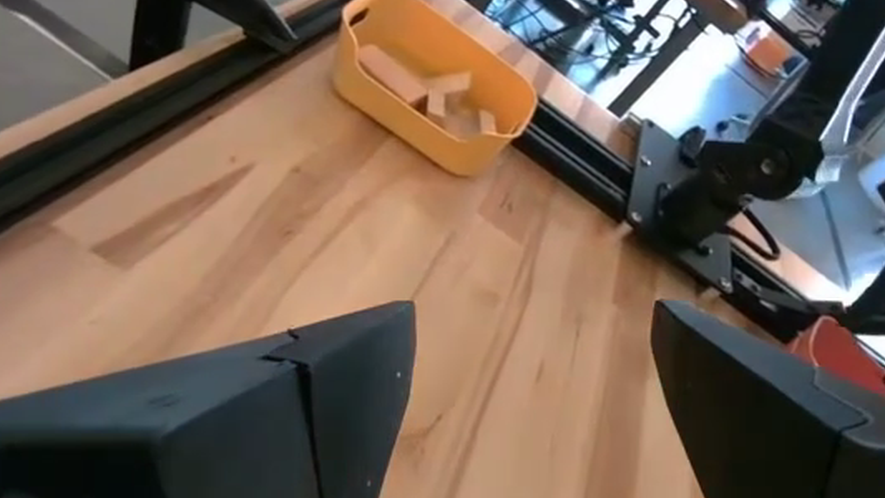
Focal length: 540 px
The in-plane displacement between the gripper axis and the black frame rail at (x=198, y=29) amounts to 0.215 meters to the left and 0.062 meters up.
Looking down the gripper's axis, the fingertips are behind the black frame rail at (x=198, y=29) by 0.309 meters.
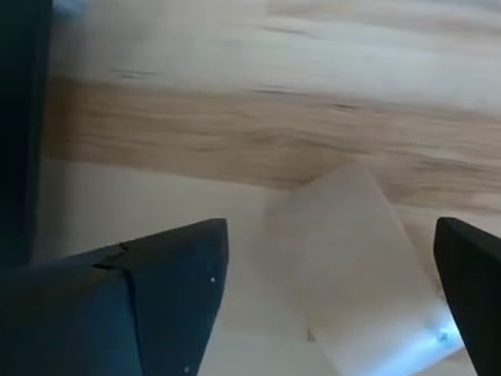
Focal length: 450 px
The in-plane displacement between the gripper axis and the pale tan block at (x=361, y=275) amounts to 0.009 meters to the right and 0.015 meters down.
Looking down the gripper's axis, the fingertips are behind the pale tan block at (x=361, y=275) by 0.007 meters.
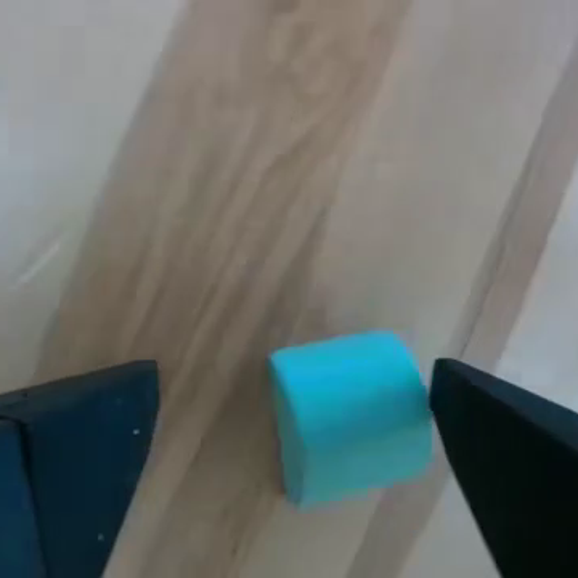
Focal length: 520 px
The in-plane displacement between the gripper axis and the cyan block at (x=350, y=413) amounts to 0.012 meters to the right and 0.005 meters down.
